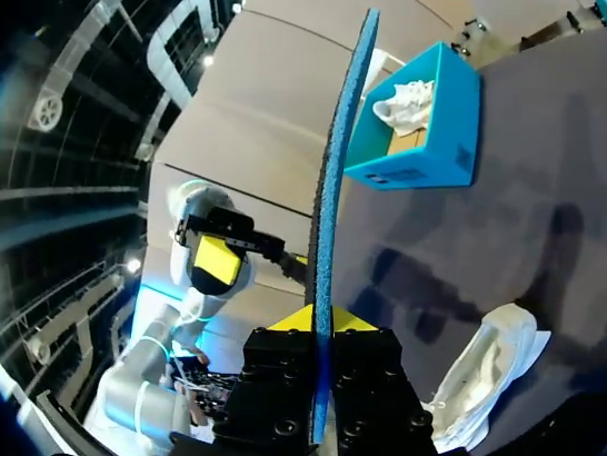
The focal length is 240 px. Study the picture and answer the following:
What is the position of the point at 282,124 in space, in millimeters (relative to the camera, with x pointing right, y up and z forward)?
(-175, 821, 1726)

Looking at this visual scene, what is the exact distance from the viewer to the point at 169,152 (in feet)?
4.611

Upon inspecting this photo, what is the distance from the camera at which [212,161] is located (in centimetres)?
151.5

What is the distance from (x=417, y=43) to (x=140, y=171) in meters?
5.812

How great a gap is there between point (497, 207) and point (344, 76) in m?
1.748

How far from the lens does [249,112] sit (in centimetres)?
164.5

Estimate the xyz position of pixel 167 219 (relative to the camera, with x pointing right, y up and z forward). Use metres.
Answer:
(-1.084, 0.057, 1.635)

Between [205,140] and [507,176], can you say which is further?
[205,140]

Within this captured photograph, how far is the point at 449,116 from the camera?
0.329 m

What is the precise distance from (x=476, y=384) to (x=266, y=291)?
6.403 feet

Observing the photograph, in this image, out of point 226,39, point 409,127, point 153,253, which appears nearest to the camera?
point 409,127

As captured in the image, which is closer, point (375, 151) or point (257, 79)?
point (375, 151)

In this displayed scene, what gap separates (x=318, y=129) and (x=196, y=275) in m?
1.750

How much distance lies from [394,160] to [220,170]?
4.487ft

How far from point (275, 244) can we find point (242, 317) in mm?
1895

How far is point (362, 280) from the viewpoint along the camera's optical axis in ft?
2.063

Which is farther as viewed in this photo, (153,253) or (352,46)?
(153,253)

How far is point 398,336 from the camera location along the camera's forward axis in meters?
0.423

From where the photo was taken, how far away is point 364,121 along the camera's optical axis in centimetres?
66.9

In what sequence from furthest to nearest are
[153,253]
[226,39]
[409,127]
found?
[153,253] > [226,39] > [409,127]

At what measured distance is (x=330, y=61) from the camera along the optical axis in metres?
1.515

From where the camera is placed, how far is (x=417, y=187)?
0.515 meters

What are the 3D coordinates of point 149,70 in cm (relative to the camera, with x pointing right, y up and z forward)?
(-316.2, 303.7, 309.5)
